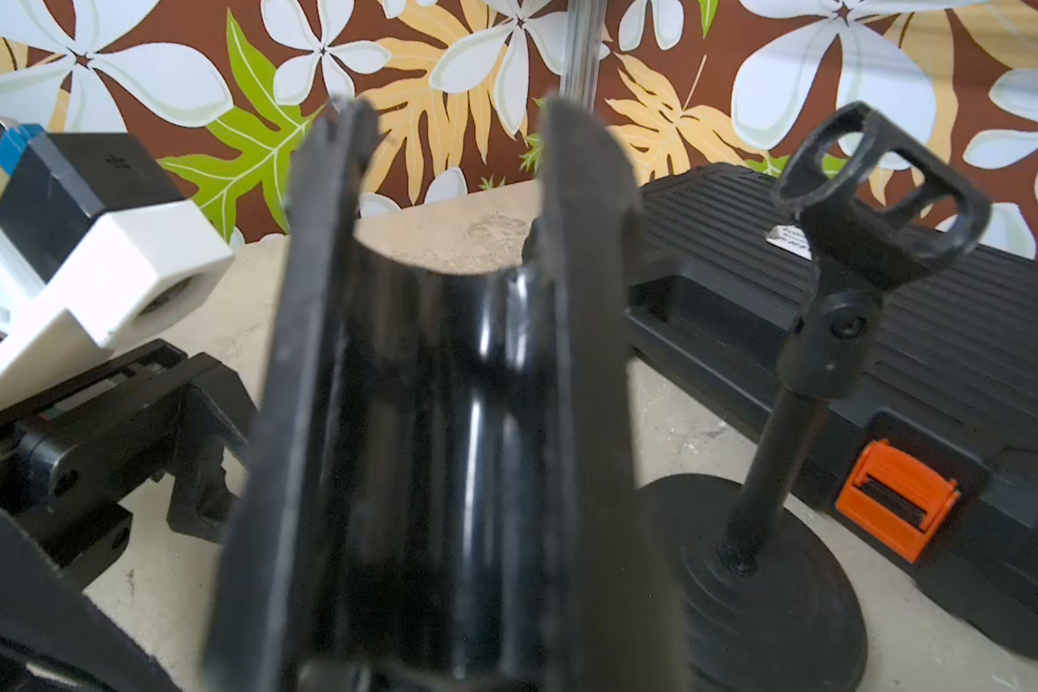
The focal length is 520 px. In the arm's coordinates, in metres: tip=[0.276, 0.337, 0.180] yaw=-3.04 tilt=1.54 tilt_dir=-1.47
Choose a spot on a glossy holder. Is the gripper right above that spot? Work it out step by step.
Glossy holder: pixel (777, 631)
Going straight down, the gripper lands at: (449, 575)
Gap right in the picture ~ 0.144 m
Gap up in the picture ~ 0.072 m, ignoring height (the point only appears below the landing spot because of the viewpoint)
Picture right, in the arm's axes = (cos(yaw), sin(yaw)) = (cos(-3.04), sin(-3.04)) = (-0.995, -0.101)
Picture up, in the arm's axes = (-sin(yaw), cos(yaw)) = (0.101, -0.995)
Move = gap right * picture right + gap up * picture up = 0.144 * (-0.995, -0.101) + 0.072 * (0.101, -0.995) = (-0.136, -0.086) m
New position = tip + move = (0.276, 0.337) + (-0.136, -0.086) = (0.140, 0.251) m
Length of the move = sqrt((-0.136)**2 + (-0.086)**2) = 0.161 m
Lined up (within 0.02 m)? 0.161 >= 0.02, so no
